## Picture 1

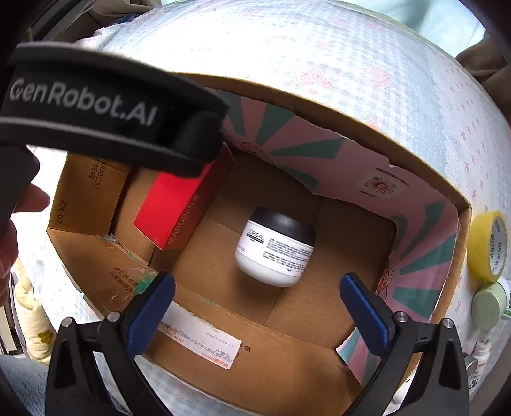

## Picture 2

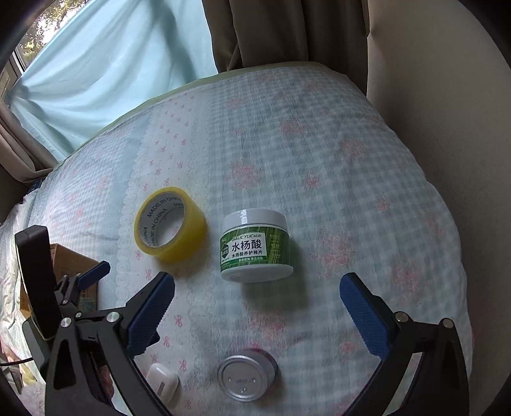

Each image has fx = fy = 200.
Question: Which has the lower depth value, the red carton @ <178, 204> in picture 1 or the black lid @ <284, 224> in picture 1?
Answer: The black lid is closest.

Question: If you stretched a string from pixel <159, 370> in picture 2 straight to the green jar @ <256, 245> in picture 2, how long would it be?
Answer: About 200 mm, straight-line.

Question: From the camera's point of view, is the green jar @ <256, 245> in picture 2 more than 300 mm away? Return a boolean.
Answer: false

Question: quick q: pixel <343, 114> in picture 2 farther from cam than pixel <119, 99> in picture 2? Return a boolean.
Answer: false

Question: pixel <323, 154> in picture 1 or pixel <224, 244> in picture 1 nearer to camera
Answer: pixel <323, 154> in picture 1

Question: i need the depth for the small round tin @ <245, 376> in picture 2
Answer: The camera is 128 mm from the small round tin @ <245, 376> in picture 2.

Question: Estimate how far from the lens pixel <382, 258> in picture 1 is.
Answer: The depth is 149 mm.

